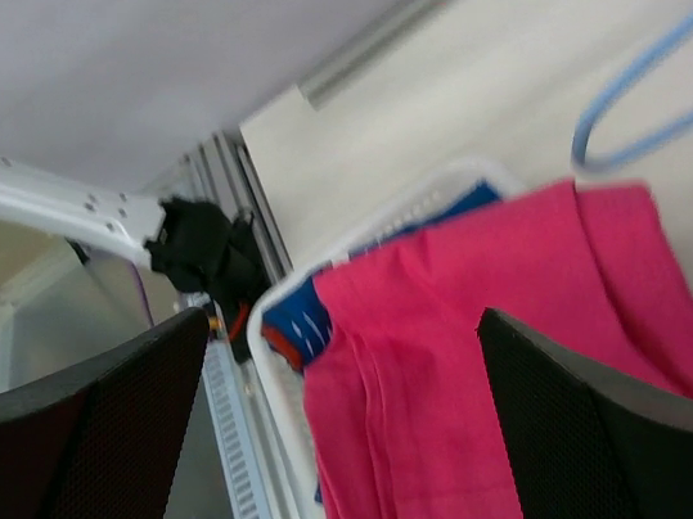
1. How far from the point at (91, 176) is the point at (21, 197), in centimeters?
33.9
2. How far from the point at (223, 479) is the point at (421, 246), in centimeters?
32.1
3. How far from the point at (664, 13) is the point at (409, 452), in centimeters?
52.4
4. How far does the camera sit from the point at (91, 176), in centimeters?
78.2
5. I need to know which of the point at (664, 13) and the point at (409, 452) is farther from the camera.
point at (664, 13)
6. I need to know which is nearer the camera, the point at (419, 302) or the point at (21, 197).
point at (419, 302)
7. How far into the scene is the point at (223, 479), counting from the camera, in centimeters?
51.3
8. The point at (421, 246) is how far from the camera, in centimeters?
39.7
